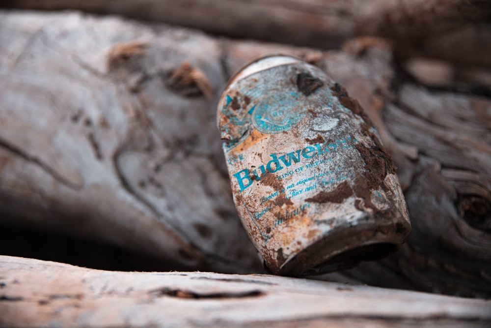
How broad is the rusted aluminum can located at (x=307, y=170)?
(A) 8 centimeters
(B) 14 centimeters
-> A
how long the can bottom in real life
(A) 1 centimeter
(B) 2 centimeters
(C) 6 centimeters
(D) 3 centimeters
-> C
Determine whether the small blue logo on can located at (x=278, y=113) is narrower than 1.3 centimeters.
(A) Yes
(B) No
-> B
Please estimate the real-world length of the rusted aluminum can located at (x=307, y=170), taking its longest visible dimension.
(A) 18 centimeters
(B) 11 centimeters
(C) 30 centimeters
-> B
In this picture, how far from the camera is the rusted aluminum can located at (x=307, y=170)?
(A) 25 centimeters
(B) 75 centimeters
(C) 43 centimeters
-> A
